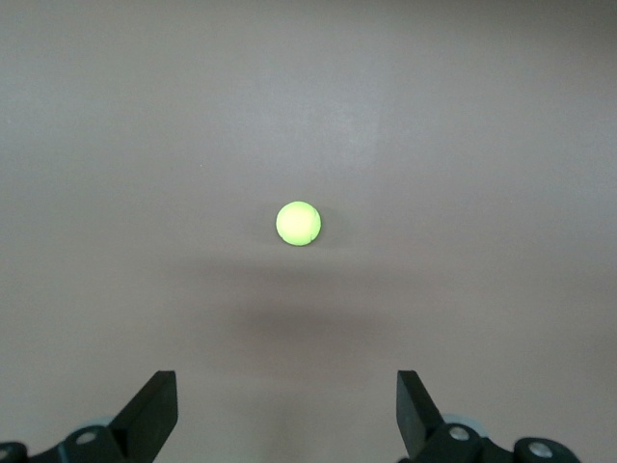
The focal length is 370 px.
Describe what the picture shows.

A small, bright yellow-green ball sits on a plain greyish surface, with two dark gripper fingers at the bottom edge of the view.

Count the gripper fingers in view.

Two gripper fingers.

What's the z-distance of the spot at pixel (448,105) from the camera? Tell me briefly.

Around 0.561 m.

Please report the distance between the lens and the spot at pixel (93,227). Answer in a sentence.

I'd say 0.599 m.

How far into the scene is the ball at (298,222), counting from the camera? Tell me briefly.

Looks like 0.541 m.

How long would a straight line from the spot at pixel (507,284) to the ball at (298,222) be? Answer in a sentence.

That's roughly 0.352 m.

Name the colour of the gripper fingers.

The gripper fingers are black.

